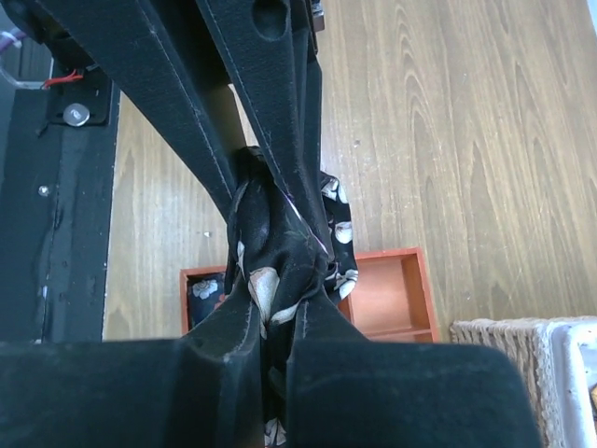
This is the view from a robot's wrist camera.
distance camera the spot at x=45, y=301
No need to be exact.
Approximately 40cm.
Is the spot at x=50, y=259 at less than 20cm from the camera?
No.
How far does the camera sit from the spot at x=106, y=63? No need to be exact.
Approximately 8cm.
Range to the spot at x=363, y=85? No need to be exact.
Approximately 50cm.
